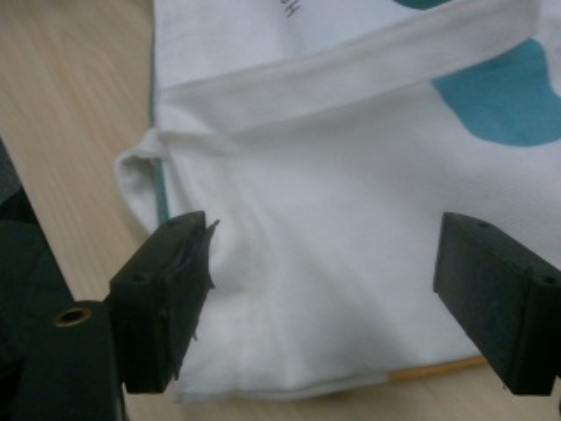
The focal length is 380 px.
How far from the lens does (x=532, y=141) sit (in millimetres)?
195

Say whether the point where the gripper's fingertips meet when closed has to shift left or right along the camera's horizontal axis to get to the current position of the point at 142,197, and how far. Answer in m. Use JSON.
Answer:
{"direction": "left", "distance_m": 0.081}

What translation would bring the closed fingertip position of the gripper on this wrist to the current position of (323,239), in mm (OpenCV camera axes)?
(10, 5, 67)

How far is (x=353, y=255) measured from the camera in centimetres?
17.4

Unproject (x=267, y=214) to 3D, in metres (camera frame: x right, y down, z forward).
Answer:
(-0.006, 0.002, 0.186)

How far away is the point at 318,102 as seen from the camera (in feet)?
0.660

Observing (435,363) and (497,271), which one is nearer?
(497,271)

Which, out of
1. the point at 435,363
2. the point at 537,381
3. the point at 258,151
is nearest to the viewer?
the point at 537,381

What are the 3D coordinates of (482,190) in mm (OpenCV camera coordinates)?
(99, -10, 184)

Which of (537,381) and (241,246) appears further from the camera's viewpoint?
(241,246)

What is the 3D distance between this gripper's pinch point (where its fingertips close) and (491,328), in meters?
0.050

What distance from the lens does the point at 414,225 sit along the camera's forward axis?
0.179m

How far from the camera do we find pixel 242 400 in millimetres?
153

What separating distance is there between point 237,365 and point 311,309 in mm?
38

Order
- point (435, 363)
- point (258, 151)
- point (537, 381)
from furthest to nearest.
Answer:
point (258, 151)
point (435, 363)
point (537, 381)

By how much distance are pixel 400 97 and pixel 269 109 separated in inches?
2.77

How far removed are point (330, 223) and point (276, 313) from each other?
4.9 centimetres

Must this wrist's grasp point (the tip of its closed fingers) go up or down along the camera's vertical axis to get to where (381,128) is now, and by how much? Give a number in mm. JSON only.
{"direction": "up", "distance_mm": 51}

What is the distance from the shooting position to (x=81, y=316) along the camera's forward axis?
0.068 metres

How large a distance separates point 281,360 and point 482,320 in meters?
0.094

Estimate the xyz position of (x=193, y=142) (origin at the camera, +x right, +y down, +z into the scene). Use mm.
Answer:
(-46, -36, 202)

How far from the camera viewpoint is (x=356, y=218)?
183mm

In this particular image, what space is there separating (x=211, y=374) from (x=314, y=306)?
0.051 metres

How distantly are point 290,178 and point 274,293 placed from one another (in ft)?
0.195

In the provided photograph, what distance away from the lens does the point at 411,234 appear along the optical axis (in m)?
0.178

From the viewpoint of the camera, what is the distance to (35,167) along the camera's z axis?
21.9cm

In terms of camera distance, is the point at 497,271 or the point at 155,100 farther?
the point at 155,100
